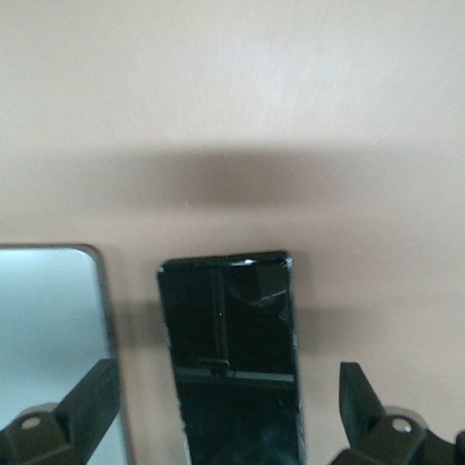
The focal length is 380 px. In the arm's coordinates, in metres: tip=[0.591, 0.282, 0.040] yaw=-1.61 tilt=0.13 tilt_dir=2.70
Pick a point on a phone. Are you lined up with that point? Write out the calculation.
Phone: pixel (232, 330)
Where the gripper would land: (239, 336)
Gap right in the picture ≈ -0.003 m
Gap up in the picture ≈ 0.003 m
Picture right, in the arm's axes = (cos(yaw), sin(yaw)) = (cos(-1.61), sin(-1.61)) = (-0.039, -0.999)
Picture up, in the arm's axes = (-sin(yaw), cos(yaw)) = (0.999, -0.039)
Move = gap right × picture right + gap up × picture up = -0.003 × (-0.039, -0.999) + 0.003 × (0.999, -0.039) = (0.003, 0.003) m
Goal = tip + move = (0.591, 0.282) + (0.003, 0.003) = (0.594, 0.285) m
Distance to move = √(0.003² + 0.003²) = 0.004 m
Lined up (within 0.02 m)? 0.004 < 0.02, so yes
